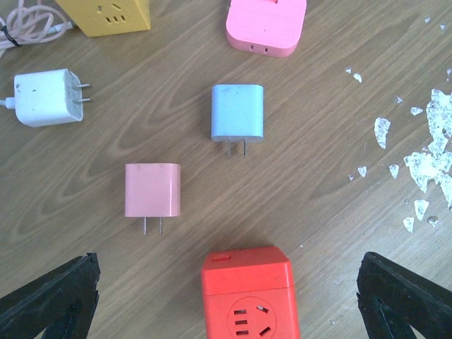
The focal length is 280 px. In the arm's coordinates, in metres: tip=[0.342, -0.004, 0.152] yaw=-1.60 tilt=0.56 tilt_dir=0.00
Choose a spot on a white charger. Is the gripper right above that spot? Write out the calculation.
White charger: pixel (48, 97)
Going straight down, the gripper lands at: (231, 232)
Error right in the picture: about -0.145 m
Error up in the picture: about 0.112 m
Picture right, in the arm's axes = (cos(yaw), sin(yaw)) = (cos(-1.60), sin(-1.60)) = (-0.029, -1.000)
Picture up, in the arm's axes = (-sin(yaw), cos(yaw)) = (1.000, -0.029)
Move = error right * picture right + error up * picture up = -0.145 * (-0.029, -1.000) + 0.112 * (1.000, -0.029) = (0.116, 0.142) m
Goal = tip + move = (0.342, -0.004) + (0.116, 0.142) = (0.458, 0.138) m
Distance to move = sqrt(0.116^2 + 0.142^2) = 0.183 m
Lined up (within 0.02 m)? 0.183 >= 0.02, so no
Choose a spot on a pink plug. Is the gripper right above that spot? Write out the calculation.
Pink plug: pixel (152, 190)
Going straight down, the gripper lands at: (231, 232)
Error right in the picture: about -0.059 m
Error up in the picture: about 0.035 m
Picture right, in the arm's axes = (cos(yaw), sin(yaw)) = (cos(-1.60), sin(-1.60)) = (-0.029, -1.000)
Picture up, in the arm's axes = (-sin(yaw), cos(yaw)) = (1.000, -0.029)
Move = error right * picture right + error up * picture up = -0.059 * (-0.029, -1.000) + 0.035 * (1.000, -0.029) = (0.037, 0.058) m
Goal = tip + move = (0.342, -0.004) + (0.037, 0.058) = (0.379, 0.054) m
Distance to move = sqrt(0.037^2 + 0.058^2) = 0.069 m
Lined up (within 0.02 m)? 0.069 >= 0.02, so no
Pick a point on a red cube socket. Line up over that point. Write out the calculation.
Red cube socket: pixel (248, 294)
Going straight down, the gripper lands at: (231, 232)
Error right in the picture: about 0.012 m
Error up in the picture: about -0.033 m
Picture right, in the arm's axes = (cos(yaw), sin(yaw)) = (cos(-1.60), sin(-1.60)) = (-0.029, -1.000)
Picture up, in the arm's axes = (-sin(yaw), cos(yaw)) = (1.000, -0.029)
Move = error right * picture right + error up * picture up = 0.012 * (-0.029, -1.000) + (-0.033) * (1.000, -0.029) = (-0.033, -0.011) m
Goal = tip + move = (0.342, -0.004) + (-0.033, -0.011) = (0.309, -0.015) m
Distance to move = sqrt((-0.033)^2 + (-0.011)^2) = 0.035 m
Already lined up (within 0.02 m)? 0.035 >= 0.02, so no
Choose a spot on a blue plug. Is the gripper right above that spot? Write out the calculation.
Blue plug: pixel (237, 111)
Going straight down, the gripper lands at: (231, 232)
Error right in the picture: about 0.008 m
Error up in the picture: about 0.095 m
Picture right, in the arm's axes = (cos(yaw), sin(yaw)) = (cos(-1.60), sin(-1.60)) = (-0.029, -1.000)
Picture up, in the arm's axes = (-sin(yaw), cos(yaw)) = (1.000, -0.029)
Move = error right * picture right + error up * picture up = 0.008 * (-0.029, -1.000) + 0.095 * (1.000, -0.029) = (0.095, -0.011) m
Goal = tip + move = (0.342, -0.004) + (0.095, -0.011) = (0.437, -0.015) m
Distance to move = sqrt(0.095^2 + (-0.011)^2) = 0.096 m
Lined up (within 0.02 m)? 0.096 >= 0.02, so no
